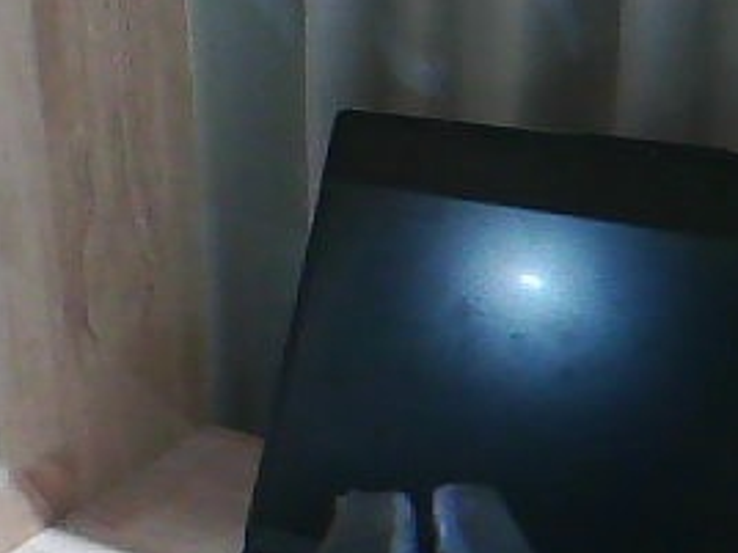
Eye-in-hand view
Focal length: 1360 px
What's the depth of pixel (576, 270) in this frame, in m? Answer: Around 0.57 meters.
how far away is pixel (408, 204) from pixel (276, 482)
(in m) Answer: approx 0.14 meters
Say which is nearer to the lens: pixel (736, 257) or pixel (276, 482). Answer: Pixel (736, 257), it seems.
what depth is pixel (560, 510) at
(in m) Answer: 0.57 meters or so.
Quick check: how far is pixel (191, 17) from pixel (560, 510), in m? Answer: Estimated: 0.34 meters.
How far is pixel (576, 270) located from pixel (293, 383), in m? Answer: About 0.15 meters.
